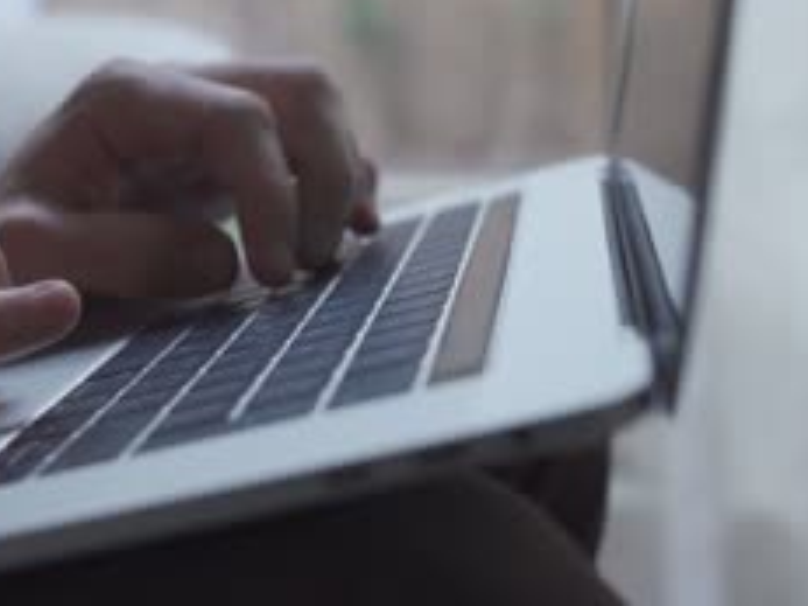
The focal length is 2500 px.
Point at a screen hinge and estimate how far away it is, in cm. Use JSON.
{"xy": [641, 281], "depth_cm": 60.4}
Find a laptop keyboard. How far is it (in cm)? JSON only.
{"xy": [257, 359], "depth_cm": 59.9}
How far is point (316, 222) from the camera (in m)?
0.75
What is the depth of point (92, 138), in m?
0.78
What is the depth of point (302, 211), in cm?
74.8
